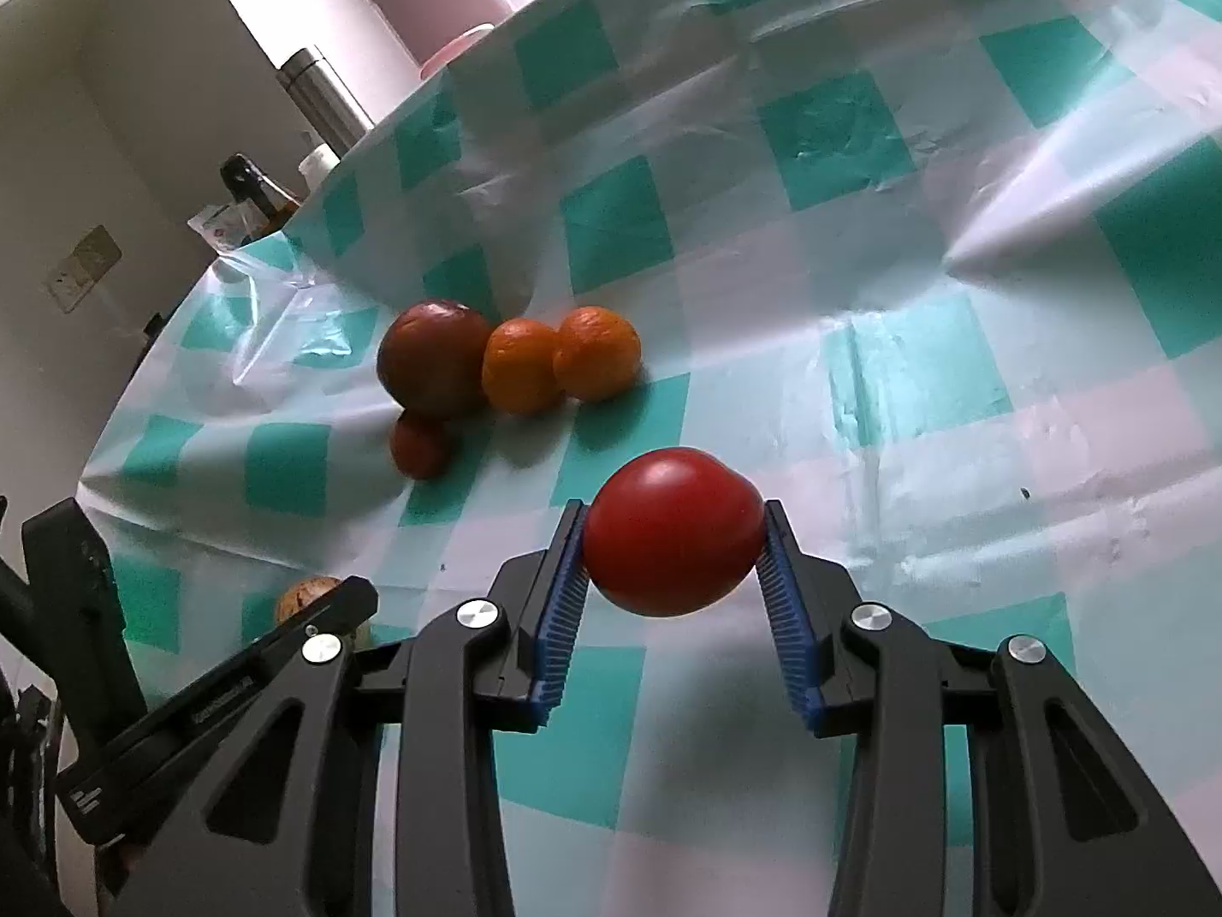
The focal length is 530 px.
**Question:** To be at the yellow fruit at (594, 342), must the large dark red fruit at (675, 527) go farther from the camera or closer to it?
Options: closer | farther
**Answer:** farther

**Question:** Which way in the image, up or down, should the robot move the large dark red fruit at (675, 527) to put it at the yellow fruit at (594, 342)?
Options: down | up
**Answer:** up

**Question:** Can you tell me if the yellow fruit at (594, 342) is narrow enough for a gripper that opens to 9 cm?
Options: Yes | No
**Answer:** Yes

**Question:** I'm curious, is the large dark red fruit at (675, 527) wider than 6.1 cm?
Options: No | Yes
**Answer:** No

